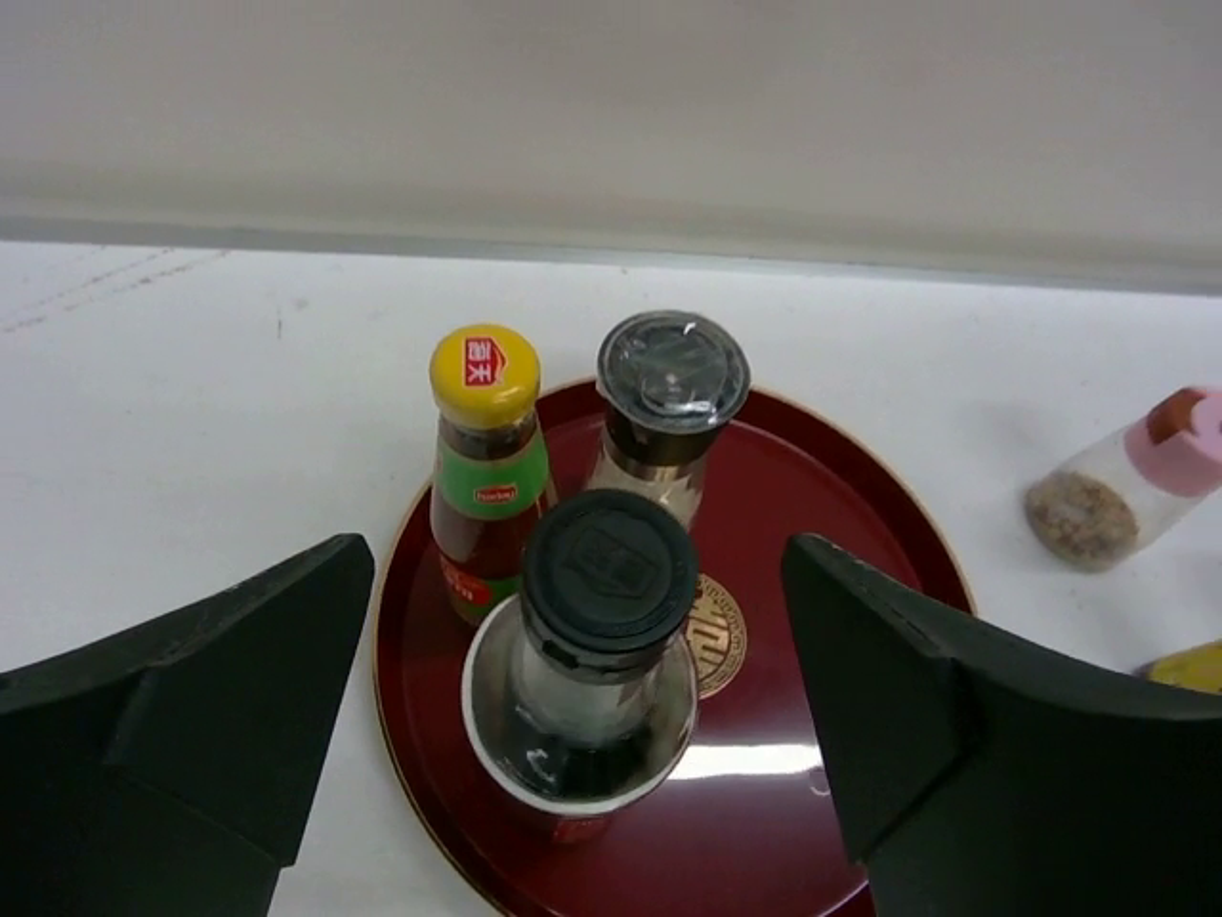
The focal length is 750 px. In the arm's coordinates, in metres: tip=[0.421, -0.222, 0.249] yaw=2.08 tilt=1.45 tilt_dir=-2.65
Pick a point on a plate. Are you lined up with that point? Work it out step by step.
Plate: pixel (736, 839)
Going straight down, the gripper lands at: (573, 552)
Gap right in the image ~ 0.095 m
Gap up in the image ~ -0.027 m
Image right, in the arm's axes = (cos(yaw), sin(yaw)) = (cos(2.08), sin(2.08)) = (-0.487, 0.873)
Image up, in the arm's axes = (-sin(yaw), cos(yaw)) = (-0.873, -0.487)
Move = gap right * image right + gap up * image up = 0.095 * (-0.487, 0.873) + (-0.027) * (-0.873, -0.487) = (-0.023, 0.096) m
Goal = tip + move = (0.421, -0.222) + (-0.023, 0.096) = (0.398, -0.126) m
Distance to move = sqrt((-0.023)**2 + 0.096**2) = 0.099 m
Lined up (within 0.02 m)? 0.099 >= 0.02, so no
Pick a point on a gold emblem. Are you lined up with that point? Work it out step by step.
Gold emblem: pixel (715, 635)
Going straight down, the gripper lands at: (573, 552)
Gap right in the image ~ 0.092 m
Gap up in the image ~ 0.069 m (measured parallel to the ground, though from here the point appears below the landing spot)
Image right, in the arm's axes = (cos(yaw), sin(yaw)) = (cos(2.08), sin(2.08)) = (-0.487, 0.873)
Image up, in the arm's axes = (-sin(yaw), cos(yaw)) = (-0.873, -0.487)
Move = gap right * image right + gap up * image up = 0.092 * (-0.487, 0.873) + 0.069 * (-0.873, -0.487) = (-0.105, 0.047) m
Goal = tip + move = (0.421, -0.222) + (-0.105, 0.047) = (0.316, -0.175) m
Distance to move = sqrt((-0.105)**2 + 0.047**2) = 0.115 m
Lined up (within 0.02 m)? 0.115 >= 0.02, so no
